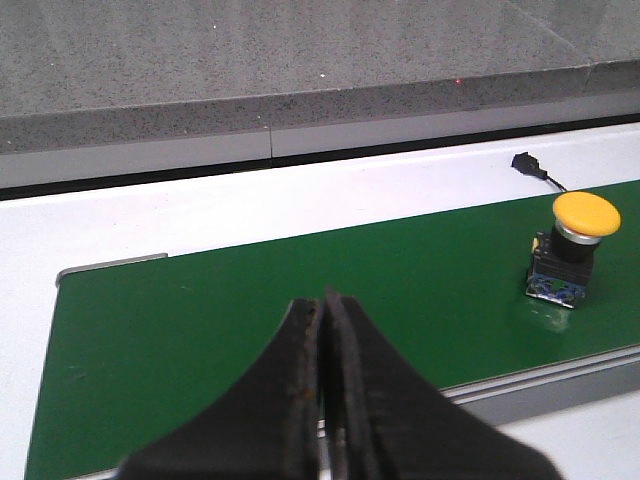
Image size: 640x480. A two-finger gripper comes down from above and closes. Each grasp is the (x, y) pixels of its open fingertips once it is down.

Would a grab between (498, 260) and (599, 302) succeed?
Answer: No

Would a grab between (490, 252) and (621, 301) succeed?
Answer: No

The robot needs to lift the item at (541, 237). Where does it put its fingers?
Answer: [[524, 227], [619, 265]]

